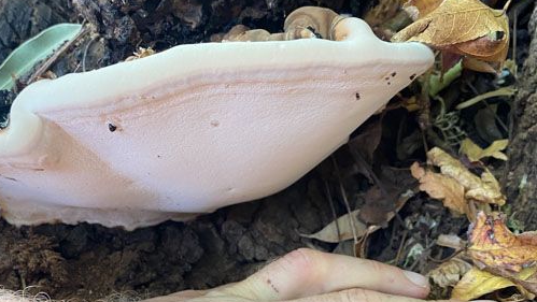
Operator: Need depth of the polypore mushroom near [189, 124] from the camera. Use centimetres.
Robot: Roughly 35.1 cm
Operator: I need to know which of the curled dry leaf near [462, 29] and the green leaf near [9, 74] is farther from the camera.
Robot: The green leaf
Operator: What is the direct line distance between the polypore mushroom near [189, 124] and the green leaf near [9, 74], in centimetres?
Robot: Roughly 13.1 cm
